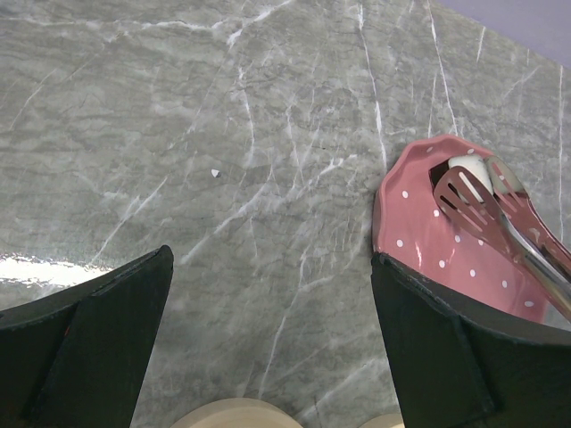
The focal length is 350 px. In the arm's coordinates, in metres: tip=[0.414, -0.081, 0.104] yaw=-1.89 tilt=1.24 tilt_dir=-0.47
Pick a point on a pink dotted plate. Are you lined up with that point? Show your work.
Pink dotted plate: at (413, 232)
Spot straight below the gripper: (220, 283)
Offset right in the picture ≈ 0.156 m
Offset up in the picture ≈ 0.051 m
Picture right, in the arm's axes = (cos(yaw), sin(yaw)) = (cos(-1.89), sin(-1.89)) = (-0.314, -0.949)
Picture up, in the arm's axes = (-sin(yaw), cos(yaw)) = (0.949, -0.314)
Move = offset right × picture right + offset up × picture up = 0.156 × (-0.314, -0.949) + 0.051 × (0.949, -0.314) = (-0.001, -0.164) m
Target = tip + move = (0.414, -0.081) + (-0.001, -0.164) = (0.413, -0.245) m
Length of the move = √((-0.001)² + (-0.164)²) = 0.164 m
Lined up (within 0.02 m)? 0.164 ≥ 0.02, so no
